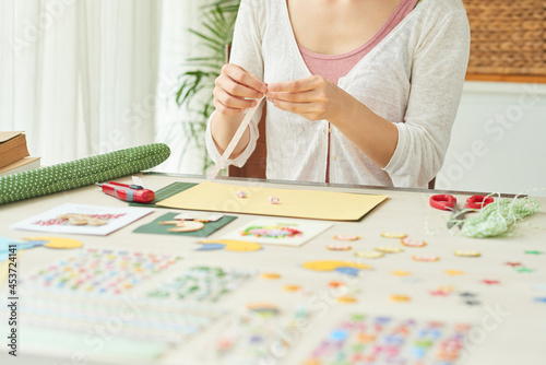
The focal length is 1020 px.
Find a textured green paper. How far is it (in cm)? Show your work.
Position in the image: (192, 234)
Opposite edges: (133, 231), (236, 218)
Apparent span = √((236 − 133)² + (231 − 218)²) = 104 px
True span ≈ 15.1 cm
Depth = focal length × true span / apparent span = 1020 × 15.1 / 104 = 148.1 cm
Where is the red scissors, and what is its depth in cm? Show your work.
Position in the image: (459, 212)
Opposite edges: (430, 205), (493, 201)
Apparent span = √((493 − 430)² + (205 − 201)²) = 63 px
True span ≈ 10.0 cm
Depth = focal length × true span / apparent span = 1020 × 10.0 / 63 = 161.9 cm
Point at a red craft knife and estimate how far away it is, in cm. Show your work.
Position in the image: (128, 192)
Opposite edges: (97, 184), (154, 198)
Apparent span = √((154 − 97)² + (198 − 184)²) = 59 px
True span ≈ 9.5 cm
Depth = focal length × true span / apparent span = 1020 × 9.5 / 59 = 164.2 cm
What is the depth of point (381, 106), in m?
2.082
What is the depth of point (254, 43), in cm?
219.4
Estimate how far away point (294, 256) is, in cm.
137.8
